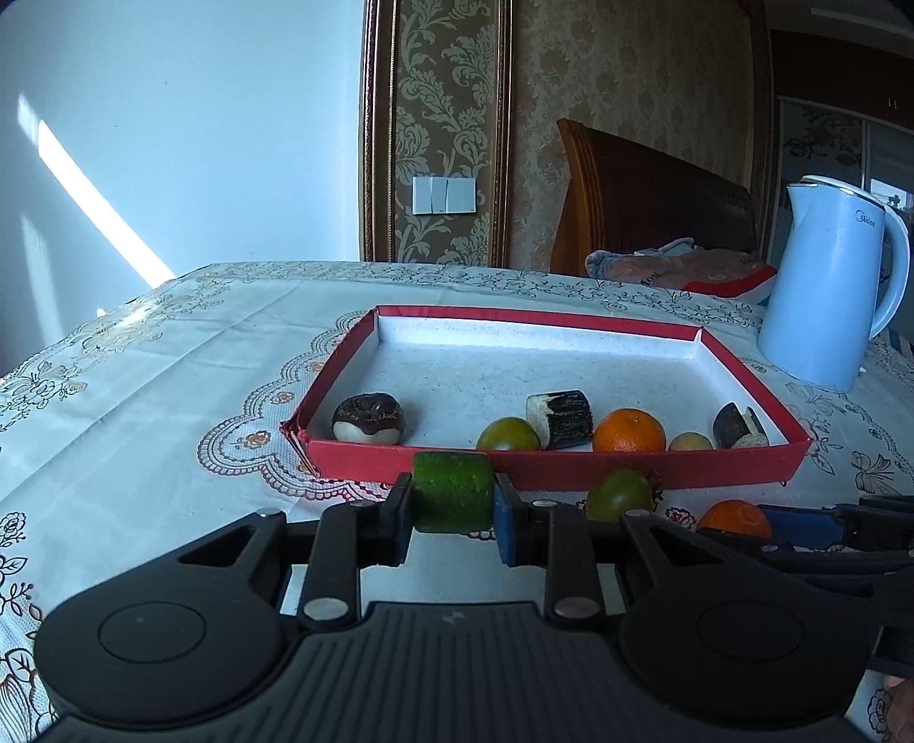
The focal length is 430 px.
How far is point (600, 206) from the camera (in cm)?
115.3
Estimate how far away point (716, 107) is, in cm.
155.7
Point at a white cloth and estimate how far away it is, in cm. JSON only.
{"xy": [141, 439], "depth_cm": 24.1}
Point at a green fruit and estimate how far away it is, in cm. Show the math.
Location: (506, 434)
Edges: (481, 434), (536, 434)
Apparent size = 536 − 481 = 55 px
True size ≈ 2.9 cm
Depth = focal length × true size ÷ apparent size = 430 × 2.9 ÷ 55 = 22.7 cm
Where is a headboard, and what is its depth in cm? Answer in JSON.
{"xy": [633, 197], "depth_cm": 125.4}
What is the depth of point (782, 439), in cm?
23.5
